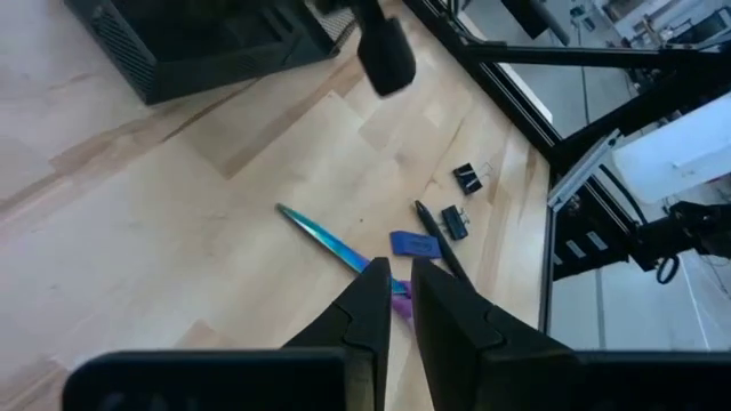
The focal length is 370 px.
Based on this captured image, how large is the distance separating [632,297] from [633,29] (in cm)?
345.6

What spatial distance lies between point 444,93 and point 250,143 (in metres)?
0.310

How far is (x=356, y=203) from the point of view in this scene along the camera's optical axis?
0.307 metres

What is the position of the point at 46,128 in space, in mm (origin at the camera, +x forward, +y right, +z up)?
(194, -171, 43)

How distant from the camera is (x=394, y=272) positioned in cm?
29.8

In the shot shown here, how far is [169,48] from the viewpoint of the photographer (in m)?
0.257

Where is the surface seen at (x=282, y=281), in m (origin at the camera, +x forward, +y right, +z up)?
(0.237, -0.055, -0.047)

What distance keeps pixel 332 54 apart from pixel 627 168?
13.312ft

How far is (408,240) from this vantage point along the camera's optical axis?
12.32 inches

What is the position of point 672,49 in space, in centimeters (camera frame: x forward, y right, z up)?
(45.9, 38.1, 20.0)

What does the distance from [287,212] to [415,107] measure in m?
0.237

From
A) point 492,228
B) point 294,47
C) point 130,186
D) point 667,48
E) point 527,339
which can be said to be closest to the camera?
point 527,339

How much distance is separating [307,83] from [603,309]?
268.9cm

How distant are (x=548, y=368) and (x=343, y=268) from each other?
0.754 ft

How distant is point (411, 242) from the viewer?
0.315 m

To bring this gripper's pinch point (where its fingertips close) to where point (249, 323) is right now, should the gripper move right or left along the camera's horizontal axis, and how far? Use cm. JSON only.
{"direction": "left", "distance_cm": 7.9}

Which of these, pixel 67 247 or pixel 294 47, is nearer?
pixel 67 247

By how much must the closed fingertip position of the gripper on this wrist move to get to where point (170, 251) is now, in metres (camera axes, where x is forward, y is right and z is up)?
(0.095, -0.120, -0.005)

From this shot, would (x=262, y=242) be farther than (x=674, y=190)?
No

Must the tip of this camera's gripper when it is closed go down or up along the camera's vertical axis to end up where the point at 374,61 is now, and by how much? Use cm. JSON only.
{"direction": "up", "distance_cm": 10.4}

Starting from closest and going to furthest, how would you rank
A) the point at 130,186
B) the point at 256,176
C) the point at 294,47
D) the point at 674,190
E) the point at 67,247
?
the point at 67,247, the point at 130,186, the point at 256,176, the point at 294,47, the point at 674,190

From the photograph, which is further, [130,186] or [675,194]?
[675,194]

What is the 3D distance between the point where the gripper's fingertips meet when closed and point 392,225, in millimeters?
211

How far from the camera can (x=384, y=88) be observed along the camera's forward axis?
0.221 metres

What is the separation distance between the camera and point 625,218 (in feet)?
2.112

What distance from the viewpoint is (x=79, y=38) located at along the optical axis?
22.6cm

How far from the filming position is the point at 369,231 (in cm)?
30.2
